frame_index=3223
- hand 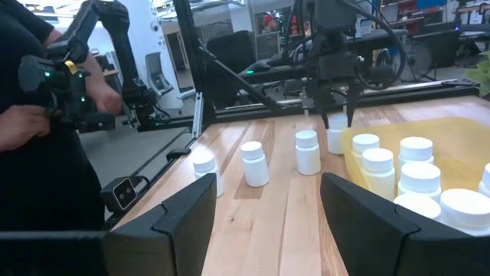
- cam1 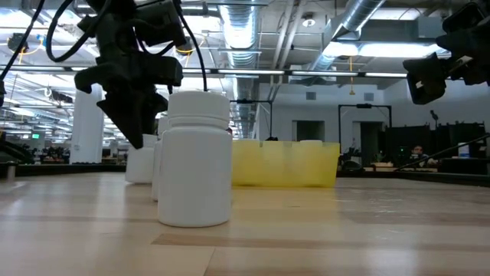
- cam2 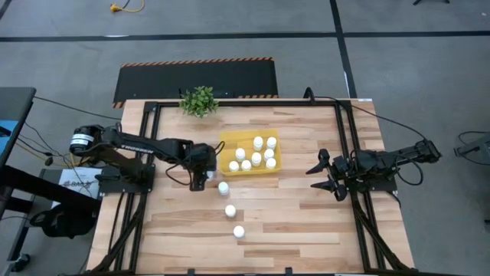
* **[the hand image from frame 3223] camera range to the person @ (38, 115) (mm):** 406
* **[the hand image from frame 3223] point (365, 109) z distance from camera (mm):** 683
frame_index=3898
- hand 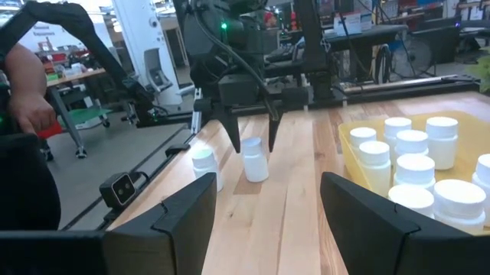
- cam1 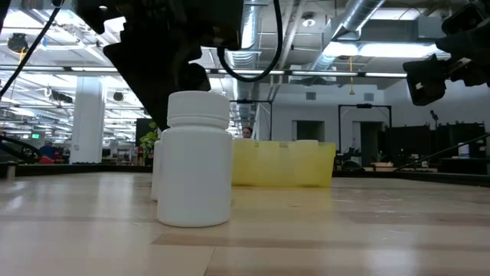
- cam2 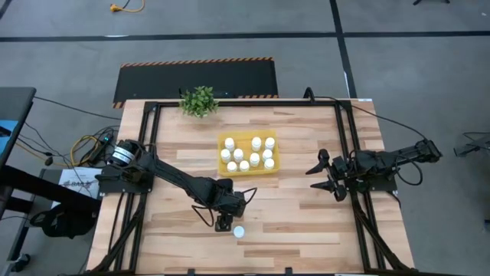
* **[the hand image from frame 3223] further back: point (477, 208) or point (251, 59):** point (251, 59)
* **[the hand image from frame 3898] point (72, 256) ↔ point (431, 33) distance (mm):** 4280
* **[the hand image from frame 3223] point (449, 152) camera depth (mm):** 392
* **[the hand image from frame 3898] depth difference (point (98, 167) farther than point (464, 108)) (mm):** 1938
